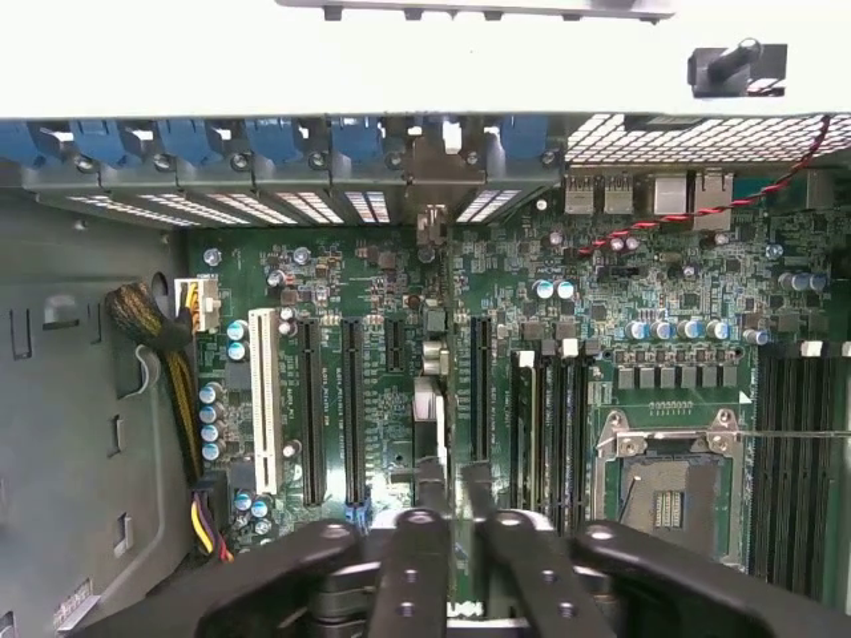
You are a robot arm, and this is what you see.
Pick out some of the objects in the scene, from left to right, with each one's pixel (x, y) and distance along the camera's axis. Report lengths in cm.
blue plastic clip: [109, 142]; 12.6 cm
blue plastic clip: [197, 142]; 12.6 cm
cylindrical capacitor: [209, 414]; 24.4 cm
cylindrical capacitor: [210, 452]; 24.5 cm
cylindrical capacitor: [212, 392]; 24.4 cm
cylindrical capacitor: [236, 351]; 24.2 cm
cylindrical capacitor: [237, 330]; 24.2 cm
white PCI slot: [263, 328]; 23.6 cm
blue plastic clip: [275, 140]; 12.7 cm
black memory slot: [309, 340]; 24.7 cm
black memory slot: [353, 382]; 25.1 cm
black expansion slot: [480, 328]; 24.5 cm
blue plastic clip: [523, 137]; 12.8 cm
cylindrical capacitor: [543, 289]; 24.4 cm
cylindrical capacitor: [636, 330]; 24.8 cm
cylindrical capacitor: [661, 330]; 24.8 cm
cylindrical capacitor: [693, 328]; 24.9 cm
cylindrical capacitor: [718, 330]; 24.9 cm
cylindrical capacitor: [751, 336]; 25.6 cm

